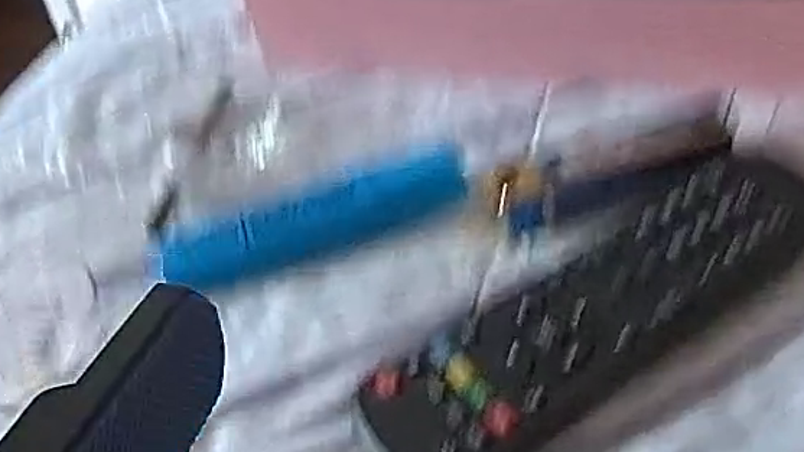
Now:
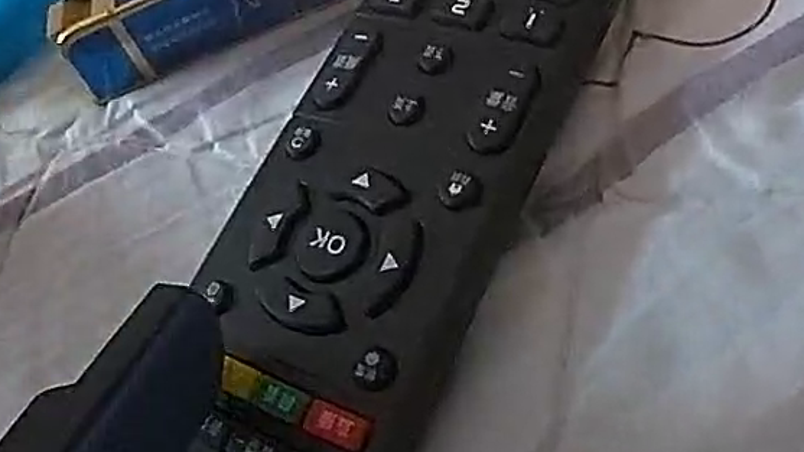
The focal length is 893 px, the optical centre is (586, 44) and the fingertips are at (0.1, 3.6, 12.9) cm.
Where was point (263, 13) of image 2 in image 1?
[631, 191]
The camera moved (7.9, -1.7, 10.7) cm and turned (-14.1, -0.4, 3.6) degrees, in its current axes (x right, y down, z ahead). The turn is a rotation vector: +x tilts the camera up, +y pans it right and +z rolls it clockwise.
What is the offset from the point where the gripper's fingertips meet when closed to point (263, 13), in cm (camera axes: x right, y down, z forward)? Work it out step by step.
Same point in image 1: (631, 191)
Lens distortion: small
With the camera's turn undone = (631, 191) rotated by (14.1, 0.4, -3.6) degrees = (639, -33)
Parallax in x = 639 - 263 = 376 px
Pixels from centre = 639 - 586 = 53 px
Depth = (focal length * move right - pixels from centre * move ahead) / parallax = (893 * 7.9 - 53 * 10.7) / 376 = (7054.7 - 567.1) / 376 = 6487.6 / 376 = 17.3 cm
Right of the camera: about -6.5 cm
Down from the camera: about -0.6 cm
From the fingertips = (right, down, depth) - fingertips = (-6.5, -0.6, 17.3) - (0.1, 3.6, 12.9) = (-6.6, -4.2, 4.4) cm
Between the fingers? no
